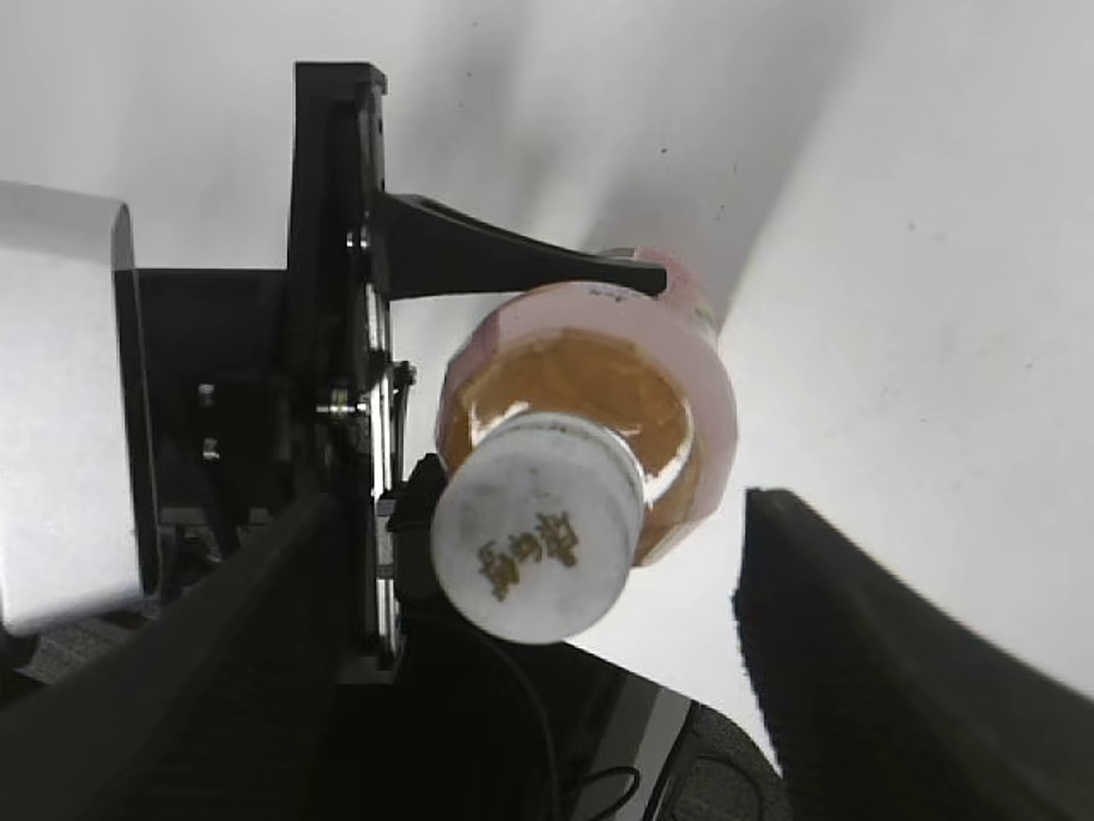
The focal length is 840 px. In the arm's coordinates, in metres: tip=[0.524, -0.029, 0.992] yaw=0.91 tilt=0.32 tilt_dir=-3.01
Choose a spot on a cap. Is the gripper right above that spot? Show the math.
Cap: pixel (535, 527)
Where the gripper would land: (542, 555)
Error right in the picture ≈ 0.001 m
Error up in the picture ≈ 0.007 m
Picture right, in the arm's axes = (cos(yaw), sin(yaw)) = (cos(0.91), sin(0.91)) = (0.614, 0.790)
Picture up, in the arm's axes = (-sin(yaw), cos(yaw)) = (-0.790, 0.614)
Move = error right × picture right + error up × picture up = 0.001 × (0.614, 0.790) + 0.007 × (-0.790, 0.614) = (-0.005, 0.005) m
Target = tip + move = (0.524, -0.029) + (-0.005, 0.005) = (0.519, -0.024) m
Distance to move = √((-0.005)² + 0.005²) = 0.007 m
Lined up (within 0.02 m)? 0.007 < 0.02, so yes
